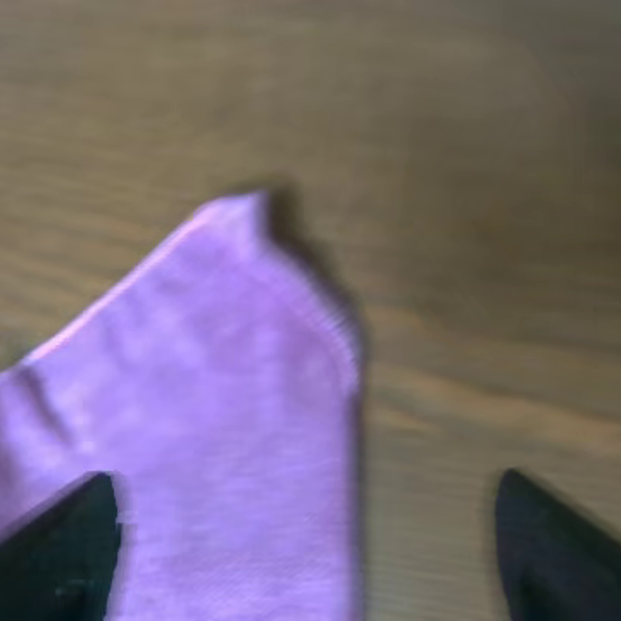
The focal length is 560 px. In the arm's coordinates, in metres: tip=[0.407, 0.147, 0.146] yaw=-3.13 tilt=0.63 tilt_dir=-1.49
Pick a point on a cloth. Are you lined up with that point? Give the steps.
Cloth: at (187, 394)
Where the gripper would land if lowered straight down: (318, 457)
Offset right in the picture: about -0.060 m
Offset up in the picture: about 0.028 m
Picture right, in the arm's axes = (cos(yaw), sin(yaw)) = (cos(-3.13), sin(-3.13)) = (-1.000, -0.012)
Picture up, in the arm's axes = (-sin(yaw), cos(yaw)) = (0.012, -1.000)
Move = offset right * picture right + offset up * picture up = -0.060 * (-1.000, -0.012) + 0.028 * (0.012, -1.000) = (0.060, -0.027) m
New position = tip + move = (0.407, 0.147) + (0.060, -0.027) = (0.467, 0.120) m
Distance to move = sqrt(0.060^2 + (-0.027)^2) = 0.066 m
Lined up (within 0.02 m)? 0.066 >= 0.02, so no
